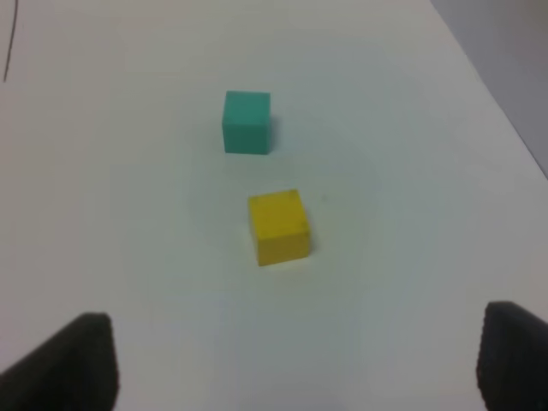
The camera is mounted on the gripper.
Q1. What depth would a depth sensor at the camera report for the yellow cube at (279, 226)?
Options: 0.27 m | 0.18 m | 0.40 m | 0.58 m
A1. 0.40 m

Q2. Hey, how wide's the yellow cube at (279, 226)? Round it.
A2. 0.04 m

